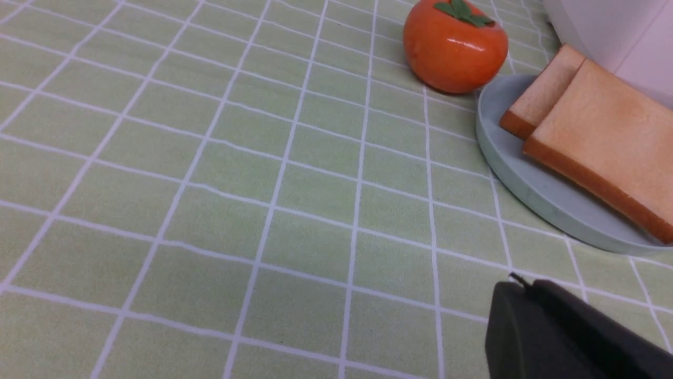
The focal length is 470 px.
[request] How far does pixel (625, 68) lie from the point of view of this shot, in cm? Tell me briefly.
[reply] It's about 41.5 cm away.
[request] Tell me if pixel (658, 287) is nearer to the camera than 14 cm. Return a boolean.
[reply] false
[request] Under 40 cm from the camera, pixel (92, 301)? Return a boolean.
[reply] true
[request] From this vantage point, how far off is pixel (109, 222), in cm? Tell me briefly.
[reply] Its depth is about 22.5 cm.
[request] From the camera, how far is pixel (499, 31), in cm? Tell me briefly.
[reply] I'd say 36.9 cm.
